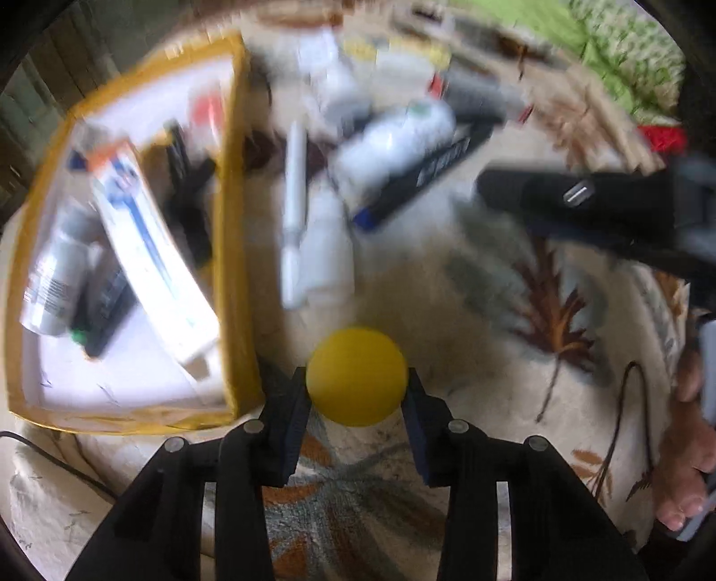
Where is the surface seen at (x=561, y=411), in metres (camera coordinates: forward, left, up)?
(0.133, -0.135, -0.072)

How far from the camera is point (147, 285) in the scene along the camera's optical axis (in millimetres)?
96

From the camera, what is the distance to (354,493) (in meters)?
0.112

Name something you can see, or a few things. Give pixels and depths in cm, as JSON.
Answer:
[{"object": "box", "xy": [225, 250], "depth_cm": 10.0}]

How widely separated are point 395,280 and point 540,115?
0.840ft

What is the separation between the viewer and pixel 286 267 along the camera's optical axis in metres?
0.132

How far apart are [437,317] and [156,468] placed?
0.138 meters

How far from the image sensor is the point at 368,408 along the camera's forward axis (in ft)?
0.319

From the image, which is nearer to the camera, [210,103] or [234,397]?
[234,397]

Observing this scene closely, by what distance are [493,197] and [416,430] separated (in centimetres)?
8.3

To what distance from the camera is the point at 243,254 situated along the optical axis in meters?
0.134

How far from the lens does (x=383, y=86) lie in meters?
0.178

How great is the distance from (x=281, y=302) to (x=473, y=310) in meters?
0.102

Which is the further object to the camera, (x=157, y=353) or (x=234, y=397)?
(x=157, y=353)

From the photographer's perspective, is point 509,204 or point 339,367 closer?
point 509,204

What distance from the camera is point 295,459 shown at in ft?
0.257

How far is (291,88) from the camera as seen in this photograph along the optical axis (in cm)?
17.5

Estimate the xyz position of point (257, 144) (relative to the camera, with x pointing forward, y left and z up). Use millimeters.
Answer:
(160, 68, 110)
